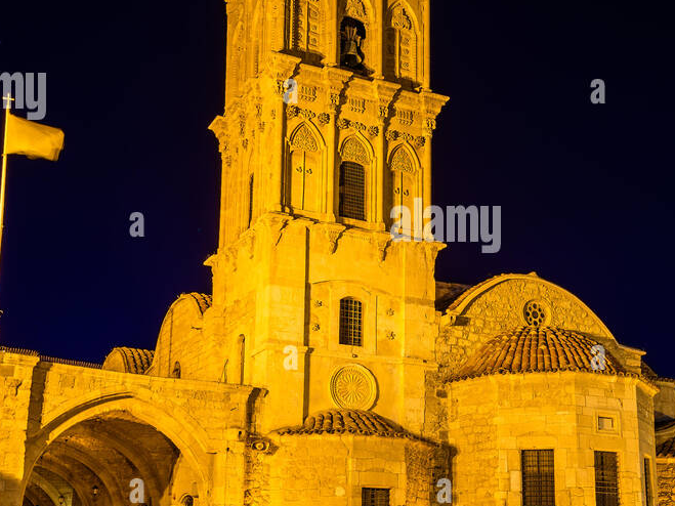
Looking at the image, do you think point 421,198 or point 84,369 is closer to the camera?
point 84,369

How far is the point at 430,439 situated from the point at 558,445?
13.5ft

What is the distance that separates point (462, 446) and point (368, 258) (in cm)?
606

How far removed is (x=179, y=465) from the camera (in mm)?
27783

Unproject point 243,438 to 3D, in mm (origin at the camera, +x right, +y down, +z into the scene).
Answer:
(-2347, 4681, 25716)

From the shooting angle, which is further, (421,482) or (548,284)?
(548,284)

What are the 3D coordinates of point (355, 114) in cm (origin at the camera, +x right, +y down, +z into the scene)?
(57, -416, 3049)

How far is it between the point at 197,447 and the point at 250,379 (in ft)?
9.22

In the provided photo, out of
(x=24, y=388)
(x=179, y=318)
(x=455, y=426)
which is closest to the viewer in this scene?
(x=24, y=388)

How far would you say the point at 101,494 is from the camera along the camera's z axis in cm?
3408

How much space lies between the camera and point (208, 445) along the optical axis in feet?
83.5

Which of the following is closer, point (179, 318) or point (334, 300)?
point (334, 300)

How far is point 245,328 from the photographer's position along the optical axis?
93.9ft

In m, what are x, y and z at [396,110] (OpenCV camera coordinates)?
(1.85, -4.40, 31.20)

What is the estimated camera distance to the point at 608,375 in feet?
84.4

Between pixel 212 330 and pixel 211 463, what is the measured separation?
628cm

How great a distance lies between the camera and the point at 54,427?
23.9 metres

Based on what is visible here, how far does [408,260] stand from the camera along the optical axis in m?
29.7

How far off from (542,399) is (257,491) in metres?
7.60

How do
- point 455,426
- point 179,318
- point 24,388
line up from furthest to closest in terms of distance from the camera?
point 179,318, point 455,426, point 24,388

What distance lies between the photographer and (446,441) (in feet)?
91.7

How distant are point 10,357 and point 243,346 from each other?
23.0 ft

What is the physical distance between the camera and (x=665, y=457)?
2811 cm
